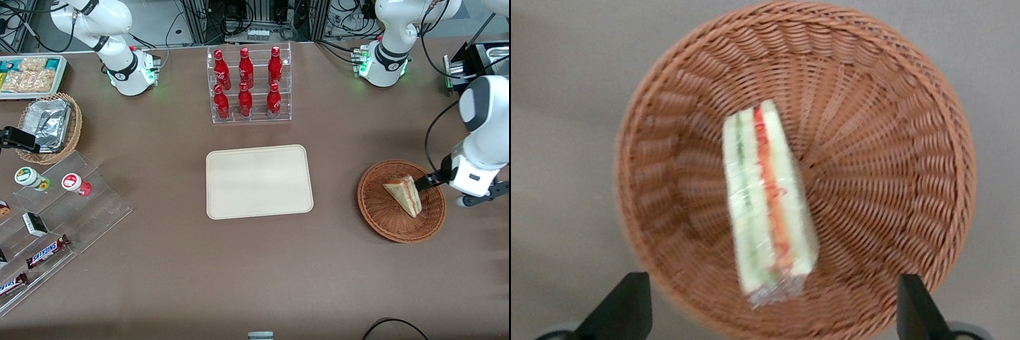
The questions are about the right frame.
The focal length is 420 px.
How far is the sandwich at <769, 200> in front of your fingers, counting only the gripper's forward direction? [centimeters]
13.3 centimeters
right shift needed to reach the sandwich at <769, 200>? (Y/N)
N
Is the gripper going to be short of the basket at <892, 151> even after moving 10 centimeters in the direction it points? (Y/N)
Y
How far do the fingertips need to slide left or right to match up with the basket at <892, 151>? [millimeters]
87 millimeters right
